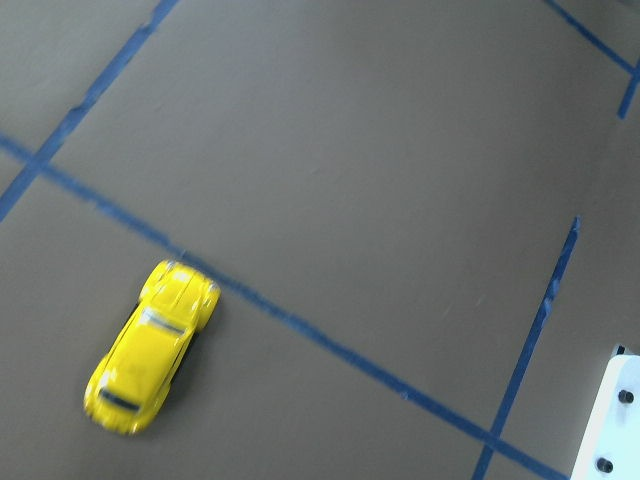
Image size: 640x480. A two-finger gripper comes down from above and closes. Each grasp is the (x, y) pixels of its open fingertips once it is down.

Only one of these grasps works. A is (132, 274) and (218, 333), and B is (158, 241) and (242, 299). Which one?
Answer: A

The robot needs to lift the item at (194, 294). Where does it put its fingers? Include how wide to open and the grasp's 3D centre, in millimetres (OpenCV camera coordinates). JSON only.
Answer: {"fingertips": [[107, 323], [196, 367]], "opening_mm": 63, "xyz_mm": [-110, 67, 304]}

